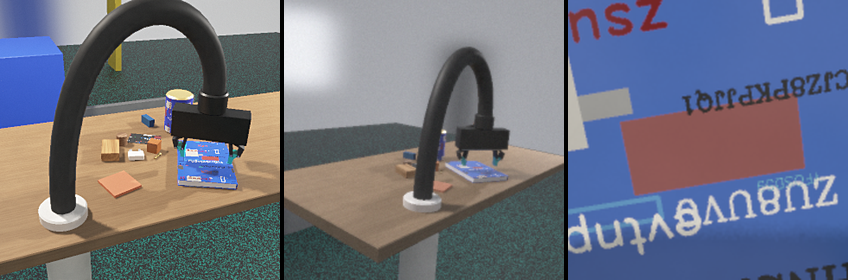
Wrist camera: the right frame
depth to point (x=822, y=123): 0.114 m.
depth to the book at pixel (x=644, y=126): 0.111 m.
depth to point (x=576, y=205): 0.115 m.
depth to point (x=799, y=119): 0.113 m.
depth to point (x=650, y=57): 0.108 m.
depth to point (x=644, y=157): 0.113 m.
